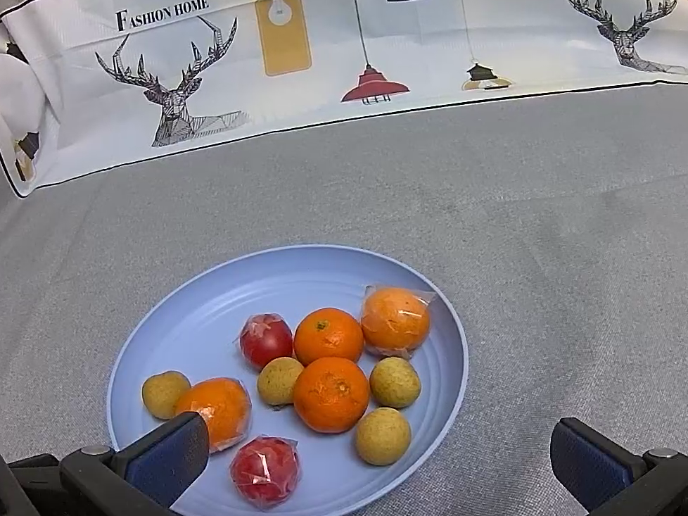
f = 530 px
### Verify: width of the orange at (333, 390) > 5 cm? True or false?
False

### Can you tell me whether the blue plate at (192, 329) or the orange at (333, 390) is closer to the camera?
orange

